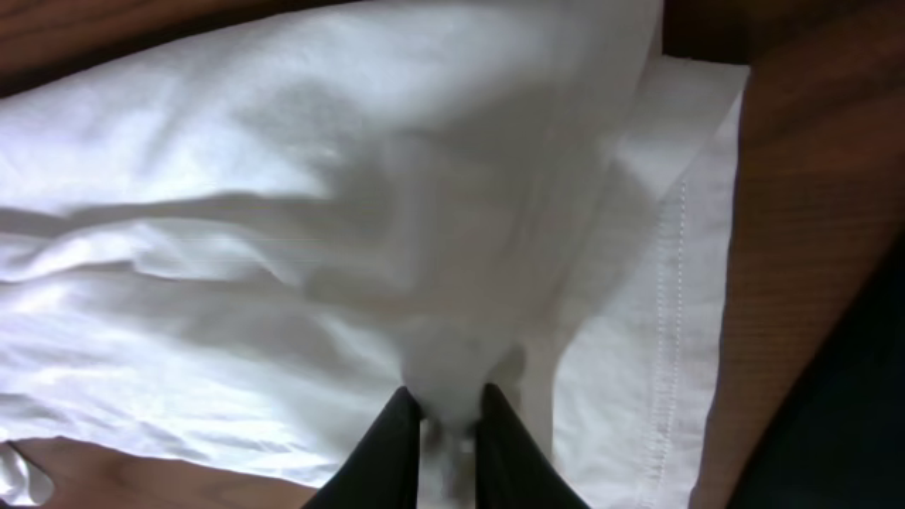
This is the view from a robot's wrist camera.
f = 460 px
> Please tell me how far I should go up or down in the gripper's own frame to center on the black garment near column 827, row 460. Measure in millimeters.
For the arm to point straight at the black garment near column 827, row 460, its up/down shift in the gripper's own frame is 69 millimeters down.
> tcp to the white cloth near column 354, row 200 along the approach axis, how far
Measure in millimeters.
65 millimeters more.
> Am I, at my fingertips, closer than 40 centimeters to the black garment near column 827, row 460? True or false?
True.
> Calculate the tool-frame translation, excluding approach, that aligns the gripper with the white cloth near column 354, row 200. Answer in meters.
The in-plane displacement from the gripper axis to the white cloth near column 354, row 200 amounts to 0.030 meters left and 0.026 meters up.
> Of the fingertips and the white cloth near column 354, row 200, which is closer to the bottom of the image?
The fingertips are closer to the bottom edge than the white cloth near column 354, row 200.
